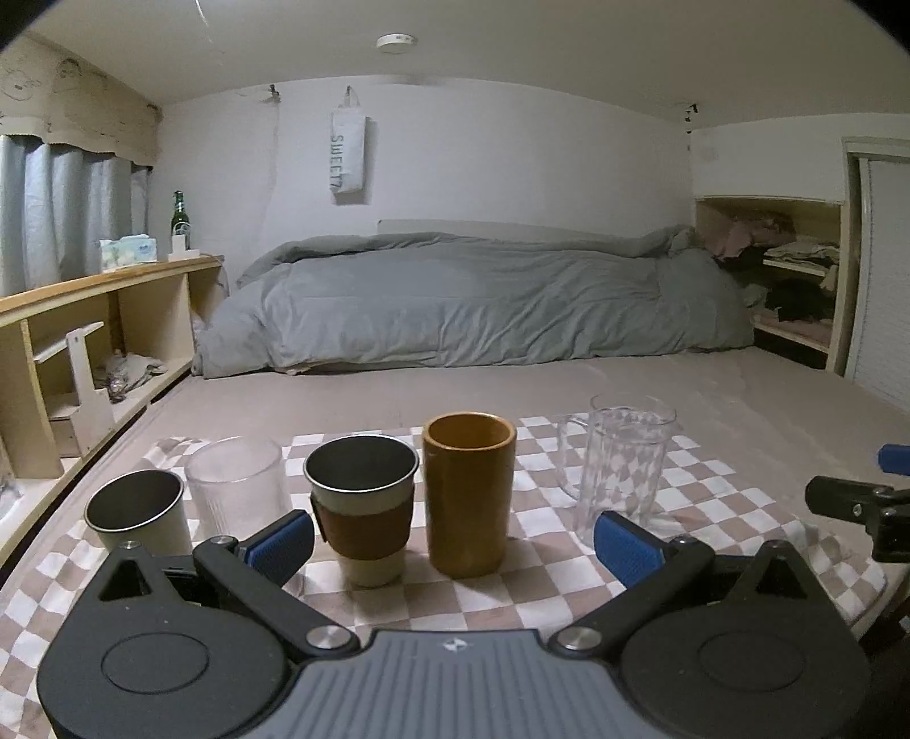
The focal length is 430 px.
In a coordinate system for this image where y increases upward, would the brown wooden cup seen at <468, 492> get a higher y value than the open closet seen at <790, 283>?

No

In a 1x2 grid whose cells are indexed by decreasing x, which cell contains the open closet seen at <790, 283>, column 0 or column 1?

Column 0

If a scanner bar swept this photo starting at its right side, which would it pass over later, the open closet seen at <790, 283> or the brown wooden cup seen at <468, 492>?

The brown wooden cup

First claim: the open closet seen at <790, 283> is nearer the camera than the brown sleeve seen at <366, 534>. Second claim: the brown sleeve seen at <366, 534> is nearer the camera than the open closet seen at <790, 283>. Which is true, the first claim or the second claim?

The second claim

